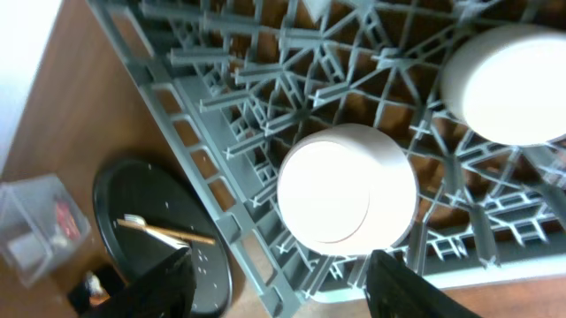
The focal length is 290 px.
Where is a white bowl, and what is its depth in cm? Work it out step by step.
Pixel: (347, 185)
Edges: (281, 212), (412, 170)
Apparent size = sqrt((412 - 281)^2 + (212 - 170)^2) = 138 px
True size: about 11.5 cm
Distance from the camera = focal length * true size / apparent size = 290 * 11.5 / 138 = 24.2 cm
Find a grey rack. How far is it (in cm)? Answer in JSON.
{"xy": [242, 118], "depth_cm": 34.8}
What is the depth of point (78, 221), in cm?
67.2
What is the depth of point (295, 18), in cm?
28.8
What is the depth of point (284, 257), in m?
0.351
